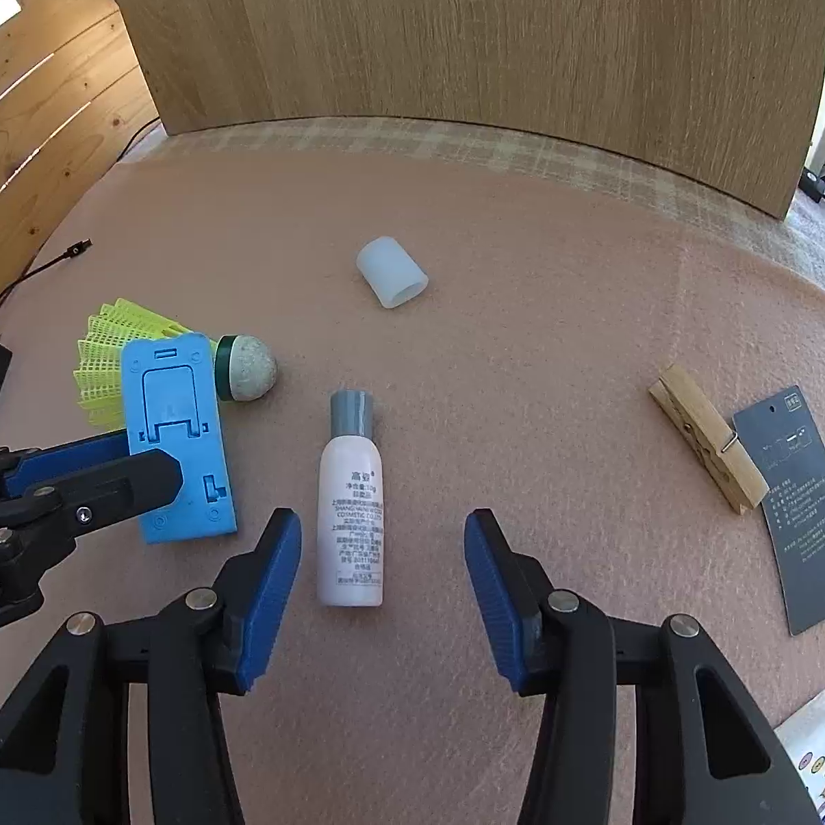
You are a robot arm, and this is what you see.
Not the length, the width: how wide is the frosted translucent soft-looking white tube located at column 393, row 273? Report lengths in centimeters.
Somewhere near 2.2 cm.
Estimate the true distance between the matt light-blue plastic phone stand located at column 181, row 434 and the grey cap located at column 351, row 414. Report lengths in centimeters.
Approximately 6.4 cm.
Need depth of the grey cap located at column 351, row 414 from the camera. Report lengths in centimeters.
That's 14.3 cm.
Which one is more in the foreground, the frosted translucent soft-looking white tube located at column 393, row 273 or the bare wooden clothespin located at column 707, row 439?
The bare wooden clothespin is the nearer one.
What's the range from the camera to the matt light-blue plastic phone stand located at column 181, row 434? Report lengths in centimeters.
Looks like 14.3 cm.
